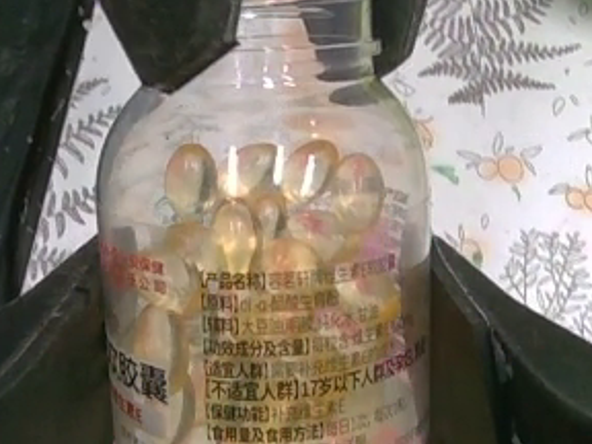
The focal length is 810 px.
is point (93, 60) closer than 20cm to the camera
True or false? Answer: False
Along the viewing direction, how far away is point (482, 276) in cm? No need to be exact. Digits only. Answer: 12
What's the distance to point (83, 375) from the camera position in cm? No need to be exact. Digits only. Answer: 11
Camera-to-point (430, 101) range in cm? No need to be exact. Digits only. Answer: 36
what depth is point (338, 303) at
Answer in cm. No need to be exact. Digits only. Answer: 11
